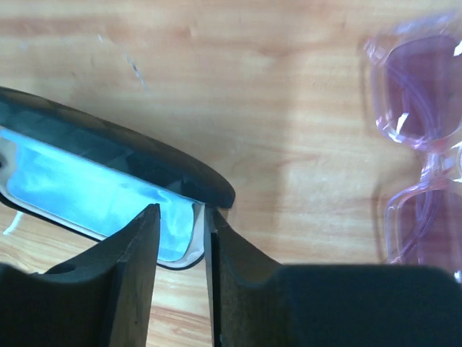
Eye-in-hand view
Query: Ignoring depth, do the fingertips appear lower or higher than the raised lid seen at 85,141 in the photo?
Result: The fingertips are lower in the photo.
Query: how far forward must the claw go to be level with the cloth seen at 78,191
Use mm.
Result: About 39 mm along the axis.
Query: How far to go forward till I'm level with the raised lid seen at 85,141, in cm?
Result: Roughly 2.0 cm ahead of the tips.
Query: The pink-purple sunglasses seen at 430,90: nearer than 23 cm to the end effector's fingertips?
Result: Yes
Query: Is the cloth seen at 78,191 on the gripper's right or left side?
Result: Left, no doubt.
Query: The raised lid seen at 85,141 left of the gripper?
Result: Yes
